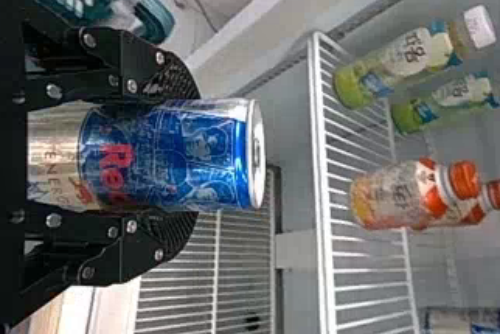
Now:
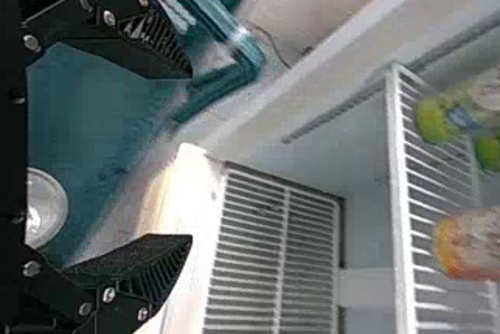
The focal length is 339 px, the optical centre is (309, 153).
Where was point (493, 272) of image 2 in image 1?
[399, 220]
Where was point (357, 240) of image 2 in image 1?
[293, 206]
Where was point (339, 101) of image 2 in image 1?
[264, 69]
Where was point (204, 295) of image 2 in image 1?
hidden
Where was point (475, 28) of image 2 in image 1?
out of view
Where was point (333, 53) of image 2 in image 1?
[254, 20]
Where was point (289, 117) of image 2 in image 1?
[216, 85]
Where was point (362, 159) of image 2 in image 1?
[293, 127]
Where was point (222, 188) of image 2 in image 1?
hidden
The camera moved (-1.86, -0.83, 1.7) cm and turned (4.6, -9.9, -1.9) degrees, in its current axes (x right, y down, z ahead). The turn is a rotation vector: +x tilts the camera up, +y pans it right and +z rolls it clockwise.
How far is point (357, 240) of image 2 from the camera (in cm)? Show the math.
Match in image 1: (293, 206)
Lens distortion: small
Corrected for the turn = (293, 206) rotated by (-4.6, 9.9, 1.9) degrees = (350, 235)
Shift in x = 350 - 357 = -7 px, too small to triangulate
Depth by eye ≈ 86.1 cm
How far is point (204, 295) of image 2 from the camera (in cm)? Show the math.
Match in image 1: hidden, so can't triangulate
Depth by eye ≈ 63.0 cm
